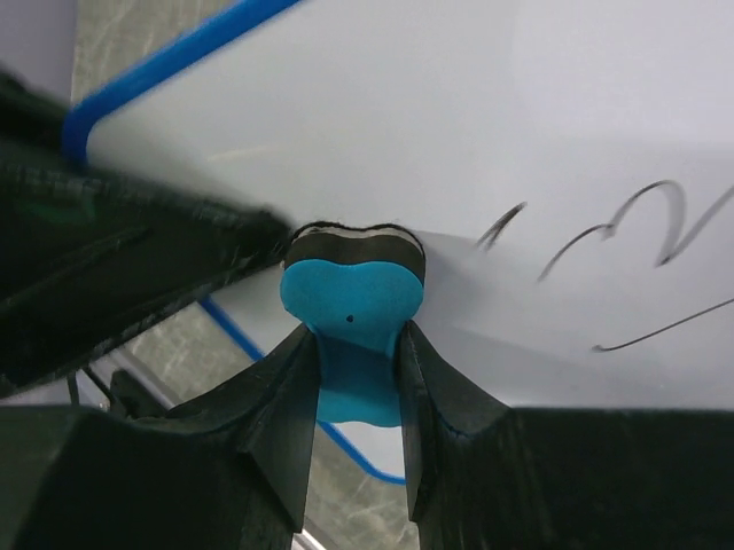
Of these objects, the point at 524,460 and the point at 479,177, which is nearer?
the point at 524,460

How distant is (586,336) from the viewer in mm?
149

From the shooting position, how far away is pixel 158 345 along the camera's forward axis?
449 mm

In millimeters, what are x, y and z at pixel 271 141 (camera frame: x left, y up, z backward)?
(27, 33, -114)

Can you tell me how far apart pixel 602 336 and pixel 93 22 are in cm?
52.9

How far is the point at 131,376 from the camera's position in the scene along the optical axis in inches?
18.73

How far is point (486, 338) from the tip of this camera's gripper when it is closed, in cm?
4.4

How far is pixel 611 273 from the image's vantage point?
0.131 m

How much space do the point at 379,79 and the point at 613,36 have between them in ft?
0.160

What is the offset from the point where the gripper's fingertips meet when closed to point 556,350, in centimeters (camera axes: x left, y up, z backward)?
(-6.8, -0.8, -0.6)

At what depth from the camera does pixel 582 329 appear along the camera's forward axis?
147 millimetres

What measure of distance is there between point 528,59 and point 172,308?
0.364 ft

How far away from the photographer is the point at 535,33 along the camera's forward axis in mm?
91

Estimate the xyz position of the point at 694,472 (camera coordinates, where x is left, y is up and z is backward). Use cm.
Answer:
(-2.2, -1.4, -3.1)

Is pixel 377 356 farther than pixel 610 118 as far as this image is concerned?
Yes

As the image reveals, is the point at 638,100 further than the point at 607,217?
No

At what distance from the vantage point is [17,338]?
4.58 inches

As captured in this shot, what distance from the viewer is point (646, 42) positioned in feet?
0.292

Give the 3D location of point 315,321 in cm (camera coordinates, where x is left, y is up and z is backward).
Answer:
(1.7, -1.3, -12.5)

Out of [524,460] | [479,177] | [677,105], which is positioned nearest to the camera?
[524,460]

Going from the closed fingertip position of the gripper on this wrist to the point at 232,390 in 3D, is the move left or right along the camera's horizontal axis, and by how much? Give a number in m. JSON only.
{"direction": "left", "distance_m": 0.022}

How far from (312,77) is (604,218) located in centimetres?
8.3

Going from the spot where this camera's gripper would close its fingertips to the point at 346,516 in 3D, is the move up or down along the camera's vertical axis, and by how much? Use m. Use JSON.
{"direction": "down", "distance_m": 0.168}

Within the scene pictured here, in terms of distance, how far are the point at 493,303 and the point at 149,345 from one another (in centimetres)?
41.9

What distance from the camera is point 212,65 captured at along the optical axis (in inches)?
4.12

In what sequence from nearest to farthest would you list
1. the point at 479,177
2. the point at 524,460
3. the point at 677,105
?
1. the point at 524,460
2. the point at 677,105
3. the point at 479,177

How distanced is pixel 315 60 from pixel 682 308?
126mm
